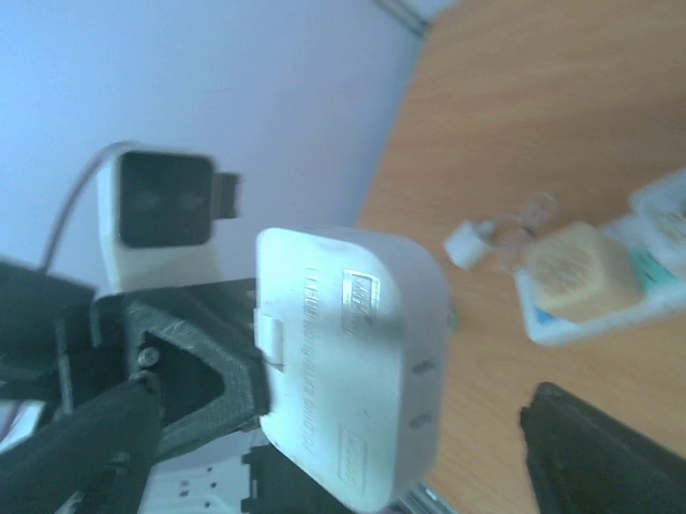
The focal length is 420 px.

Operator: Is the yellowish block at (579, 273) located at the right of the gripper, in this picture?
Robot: yes
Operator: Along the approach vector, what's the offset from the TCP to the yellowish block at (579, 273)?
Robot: 200 millimetres
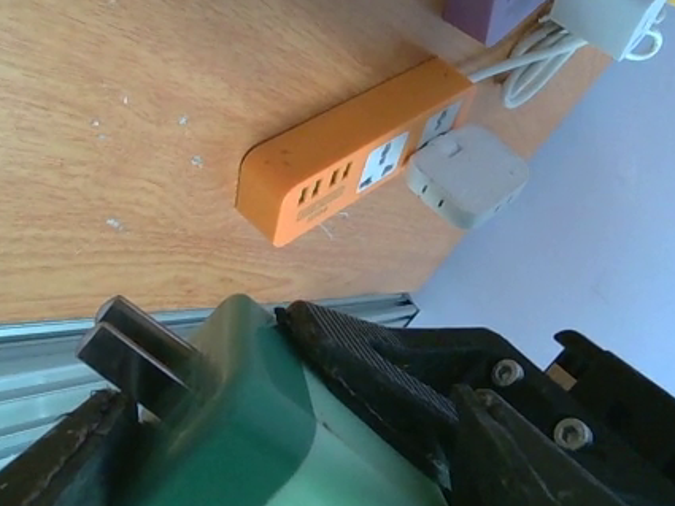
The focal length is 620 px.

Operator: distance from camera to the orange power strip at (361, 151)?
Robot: 318 millimetres
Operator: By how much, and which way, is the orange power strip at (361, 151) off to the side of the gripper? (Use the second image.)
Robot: 32 millimetres to the right
